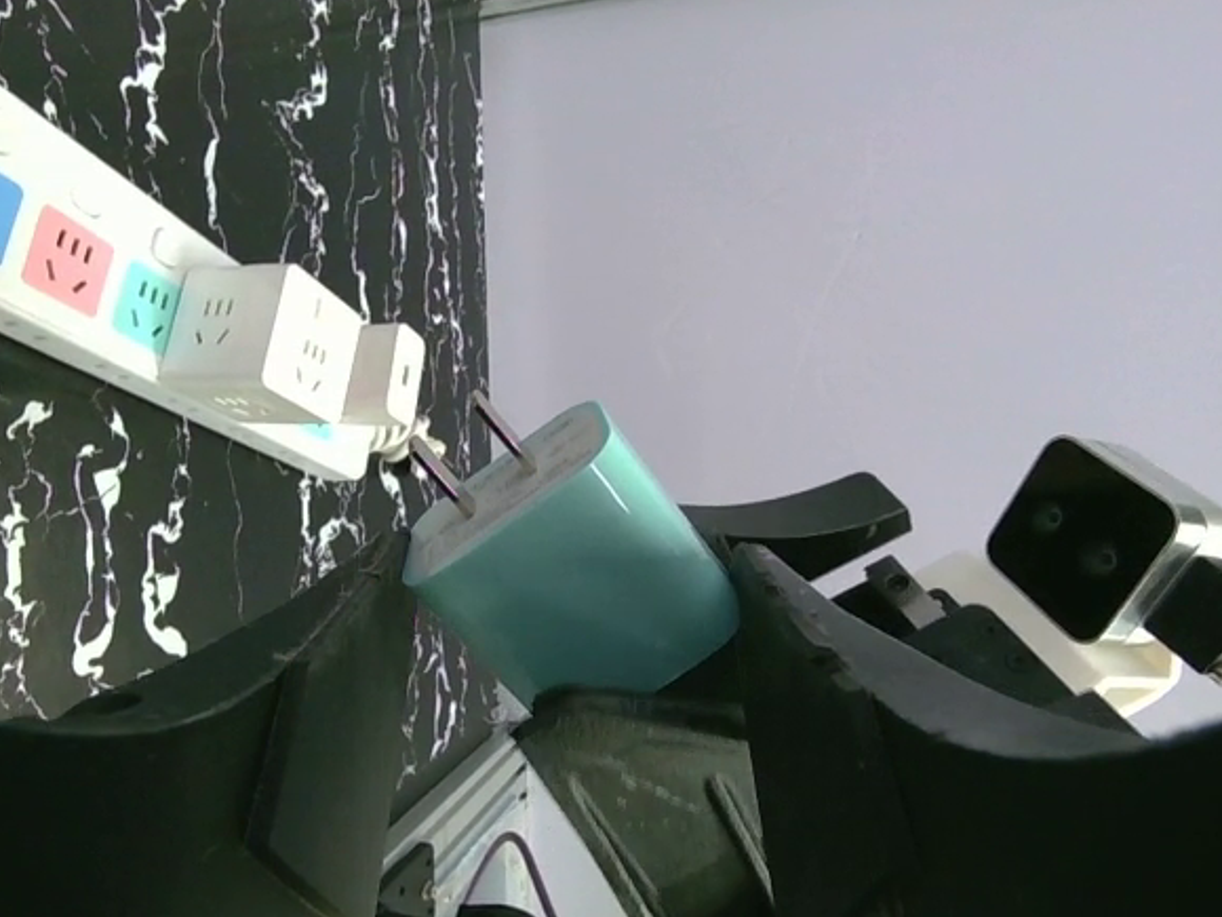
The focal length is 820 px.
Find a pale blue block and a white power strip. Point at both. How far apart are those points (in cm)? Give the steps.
Pale blue block: at (578, 576), depth ≈ 12.9 cm
White power strip: at (34, 239), depth ≈ 31.1 cm
Gap in the image plane ≈ 23.4 cm
Depth gap = 31.1 - 12.9 = 18.2 cm
Total distance = √(gap in the image plane² + depth gap²) = √(23.4² + 18.2²) = 29.6 cm
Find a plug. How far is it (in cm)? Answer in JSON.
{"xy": [260, 348], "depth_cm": 35.2}
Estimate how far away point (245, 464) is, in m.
0.46
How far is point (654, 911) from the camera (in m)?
0.14
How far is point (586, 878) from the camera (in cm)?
84.7
